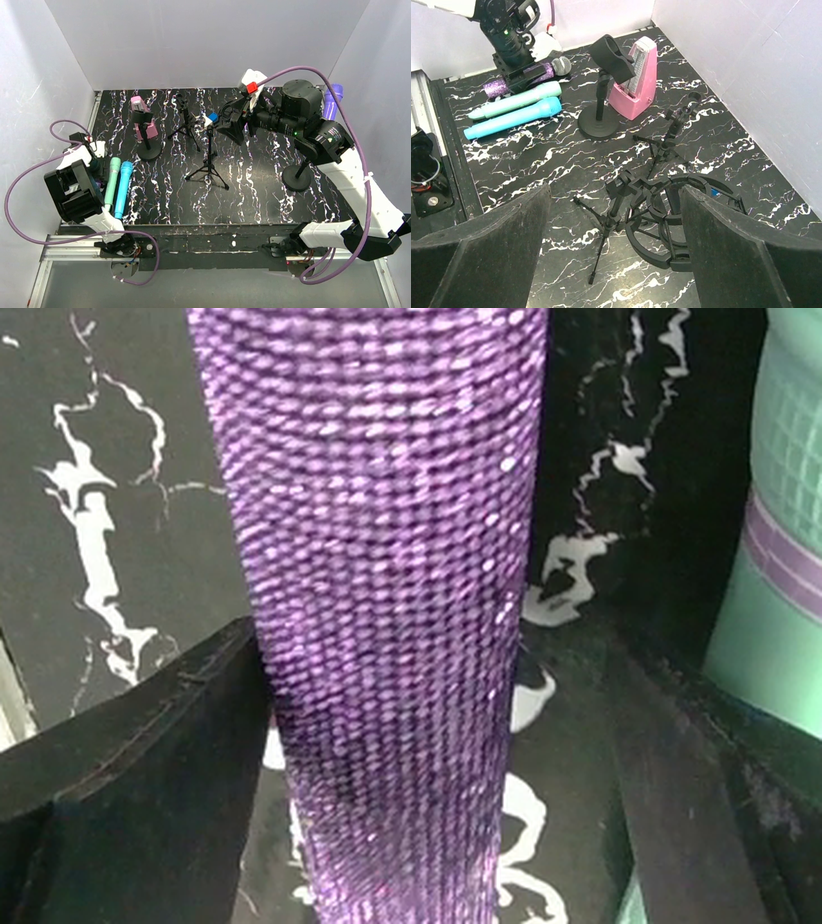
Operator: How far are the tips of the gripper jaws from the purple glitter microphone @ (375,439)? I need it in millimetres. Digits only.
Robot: 62
